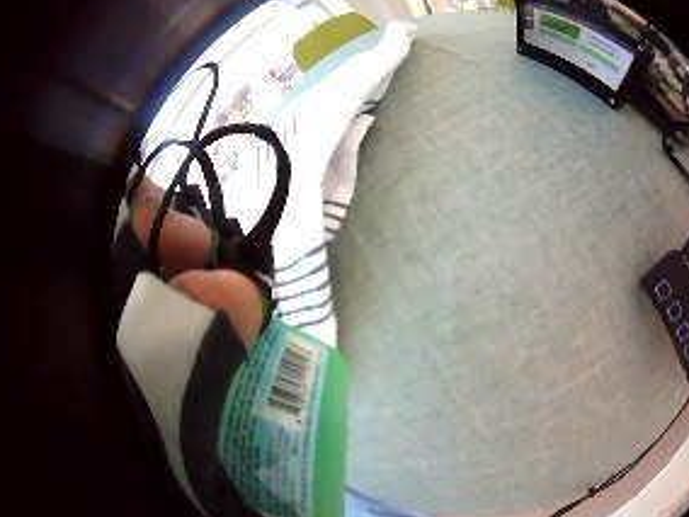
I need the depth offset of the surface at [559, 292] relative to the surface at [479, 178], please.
-44 mm
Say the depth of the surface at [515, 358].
78 mm
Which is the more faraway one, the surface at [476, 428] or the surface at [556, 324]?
the surface at [476, 428]
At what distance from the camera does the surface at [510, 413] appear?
70 mm
